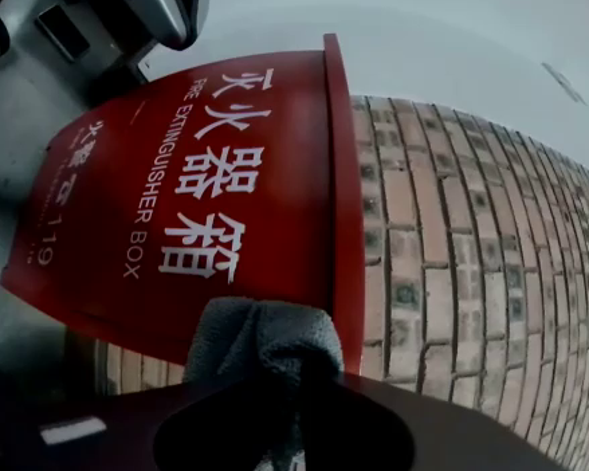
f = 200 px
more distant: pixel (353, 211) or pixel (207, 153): pixel (207, 153)
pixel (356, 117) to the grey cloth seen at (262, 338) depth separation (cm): 32
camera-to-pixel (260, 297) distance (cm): 11
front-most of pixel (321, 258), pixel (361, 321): pixel (361, 321)
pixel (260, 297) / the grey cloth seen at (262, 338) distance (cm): 2
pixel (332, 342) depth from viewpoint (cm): 9
